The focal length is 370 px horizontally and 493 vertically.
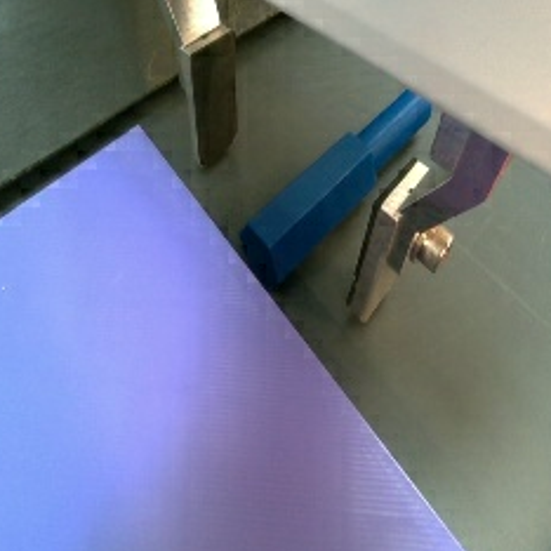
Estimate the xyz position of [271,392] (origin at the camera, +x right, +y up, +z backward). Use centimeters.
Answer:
(-0.1, -1.6, -6.7)

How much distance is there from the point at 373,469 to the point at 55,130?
0.168m

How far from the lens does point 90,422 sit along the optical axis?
0.064m

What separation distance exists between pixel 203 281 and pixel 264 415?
2.5cm

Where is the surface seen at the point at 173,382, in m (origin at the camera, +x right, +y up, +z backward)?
(-0.019, -0.015, -0.067)

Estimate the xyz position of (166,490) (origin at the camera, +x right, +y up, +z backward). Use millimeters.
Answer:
(-18, -27, -59)

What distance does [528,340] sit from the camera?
13.4cm

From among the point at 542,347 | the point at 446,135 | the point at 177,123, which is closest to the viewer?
the point at 446,135

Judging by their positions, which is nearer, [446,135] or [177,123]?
[446,135]

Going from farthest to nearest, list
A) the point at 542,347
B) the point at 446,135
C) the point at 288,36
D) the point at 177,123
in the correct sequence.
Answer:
the point at 288,36 → the point at 177,123 → the point at 542,347 → the point at 446,135

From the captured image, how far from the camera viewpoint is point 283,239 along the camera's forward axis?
0.128m

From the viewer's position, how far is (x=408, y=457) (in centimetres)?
11.5

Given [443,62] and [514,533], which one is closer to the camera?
[443,62]

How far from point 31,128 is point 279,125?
111 mm

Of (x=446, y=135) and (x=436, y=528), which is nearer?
(x=436, y=528)

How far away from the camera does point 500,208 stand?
6.33 inches

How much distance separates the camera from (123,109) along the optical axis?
0.577 ft

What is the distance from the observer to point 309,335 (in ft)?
0.437

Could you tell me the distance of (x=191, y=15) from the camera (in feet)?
0.455

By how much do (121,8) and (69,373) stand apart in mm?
153

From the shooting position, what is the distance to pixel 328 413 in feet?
0.215

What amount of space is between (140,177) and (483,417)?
118mm

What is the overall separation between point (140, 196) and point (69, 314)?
0.086 feet
